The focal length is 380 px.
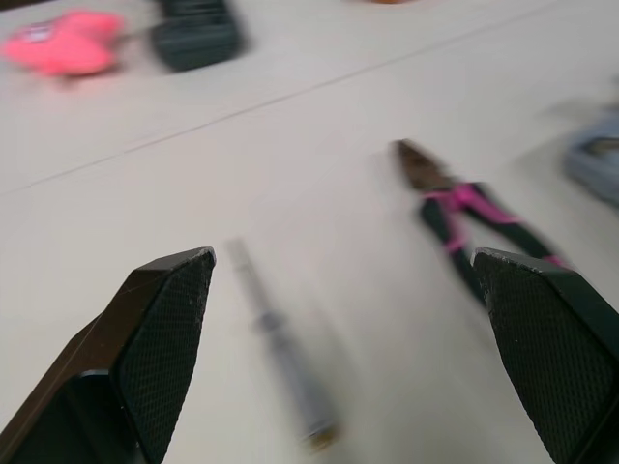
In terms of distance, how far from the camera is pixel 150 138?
316 mm

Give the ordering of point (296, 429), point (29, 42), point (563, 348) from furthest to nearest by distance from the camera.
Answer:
point (29, 42) → point (296, 429) → point (563, 348)

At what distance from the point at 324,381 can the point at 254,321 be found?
4.8 cm

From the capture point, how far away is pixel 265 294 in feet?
0.681

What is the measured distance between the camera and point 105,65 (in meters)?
0.373

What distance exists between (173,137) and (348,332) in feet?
0.732

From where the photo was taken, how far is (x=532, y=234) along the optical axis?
0.708 ft

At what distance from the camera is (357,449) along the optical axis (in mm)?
152

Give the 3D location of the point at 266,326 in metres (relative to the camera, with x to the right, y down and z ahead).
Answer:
(-0.022, 0.048, 0.194)

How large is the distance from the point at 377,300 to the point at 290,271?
2.03 inches

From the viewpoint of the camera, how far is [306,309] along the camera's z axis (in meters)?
0.201

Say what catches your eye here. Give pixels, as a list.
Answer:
- clear screwdriver [285, 359]

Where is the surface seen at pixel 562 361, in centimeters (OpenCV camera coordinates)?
(4.5, 2.3, 6.7)

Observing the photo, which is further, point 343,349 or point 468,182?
point 468,182

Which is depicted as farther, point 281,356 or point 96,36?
point 96,36

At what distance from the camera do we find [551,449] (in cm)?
7.0

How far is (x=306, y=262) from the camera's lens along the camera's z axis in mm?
222
